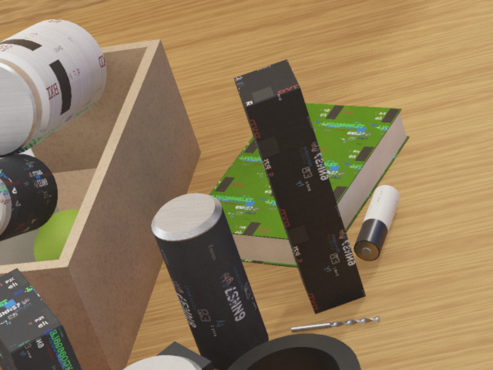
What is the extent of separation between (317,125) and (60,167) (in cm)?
25.0

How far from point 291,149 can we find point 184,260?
0.110m

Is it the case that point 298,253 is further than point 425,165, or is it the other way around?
point 425,165

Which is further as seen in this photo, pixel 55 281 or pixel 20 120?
pixel 20 120

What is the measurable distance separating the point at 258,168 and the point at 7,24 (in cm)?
49.2

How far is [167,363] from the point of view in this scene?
1284 mm

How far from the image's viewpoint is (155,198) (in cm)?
157.0

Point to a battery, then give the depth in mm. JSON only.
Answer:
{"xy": [377, 223], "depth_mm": 1498}

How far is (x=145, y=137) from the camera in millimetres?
1565

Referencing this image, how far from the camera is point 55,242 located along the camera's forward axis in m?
1.527

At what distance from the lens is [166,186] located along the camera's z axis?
1598 millimetres

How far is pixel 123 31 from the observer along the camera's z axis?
1903 mm

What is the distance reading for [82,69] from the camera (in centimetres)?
157.4

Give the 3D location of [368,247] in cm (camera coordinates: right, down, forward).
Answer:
(9.4, 4.8, 148.6)

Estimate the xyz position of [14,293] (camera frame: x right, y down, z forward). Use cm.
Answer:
(-15.7, 7.3, 129.8)

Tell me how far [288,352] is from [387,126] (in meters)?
0.291

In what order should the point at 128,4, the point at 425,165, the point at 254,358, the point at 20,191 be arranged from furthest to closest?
the point at 128,4 > the point at 425,165 > the point at 20,191 > the point at 254,358

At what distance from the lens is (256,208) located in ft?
5.059
